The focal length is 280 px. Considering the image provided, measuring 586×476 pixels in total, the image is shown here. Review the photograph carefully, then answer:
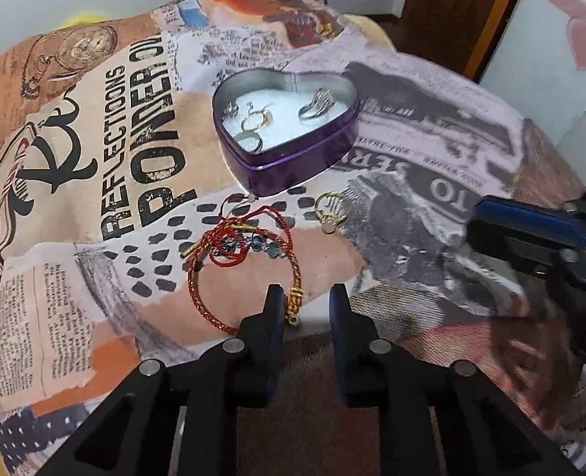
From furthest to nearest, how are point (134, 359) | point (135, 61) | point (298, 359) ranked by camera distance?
point (135, 61), point (298, 359), point (134, 359)

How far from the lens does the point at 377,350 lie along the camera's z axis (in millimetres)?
77

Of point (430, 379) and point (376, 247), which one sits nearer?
point (430, 379)

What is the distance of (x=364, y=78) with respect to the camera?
0.22 meters

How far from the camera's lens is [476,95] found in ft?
0.72

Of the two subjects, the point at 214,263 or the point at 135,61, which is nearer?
the point at 214,263

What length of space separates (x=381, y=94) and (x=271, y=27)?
8.15 inches

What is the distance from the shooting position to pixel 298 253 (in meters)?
0.15

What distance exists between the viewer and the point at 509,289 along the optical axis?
0.403ft

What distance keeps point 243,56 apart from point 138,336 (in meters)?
0.27

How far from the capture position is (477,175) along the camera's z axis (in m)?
0.16

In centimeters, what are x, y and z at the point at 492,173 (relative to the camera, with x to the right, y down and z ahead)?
(14.3, -4.5, 15.9)

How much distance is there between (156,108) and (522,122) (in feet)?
1.19

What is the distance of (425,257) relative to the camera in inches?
5.62

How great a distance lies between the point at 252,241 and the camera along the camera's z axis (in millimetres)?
151

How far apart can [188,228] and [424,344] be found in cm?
14.1

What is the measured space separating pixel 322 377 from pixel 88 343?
0.365 feet

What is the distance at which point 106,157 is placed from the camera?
0.597 feet

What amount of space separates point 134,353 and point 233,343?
2.22 inches

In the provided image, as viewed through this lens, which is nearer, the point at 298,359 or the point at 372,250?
the point at 298,359

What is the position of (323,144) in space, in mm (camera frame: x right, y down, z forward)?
(17, -54, 155)

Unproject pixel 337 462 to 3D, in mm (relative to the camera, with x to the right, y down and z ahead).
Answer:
(17, 95, 88)

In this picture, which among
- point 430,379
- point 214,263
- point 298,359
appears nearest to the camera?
point 430,379
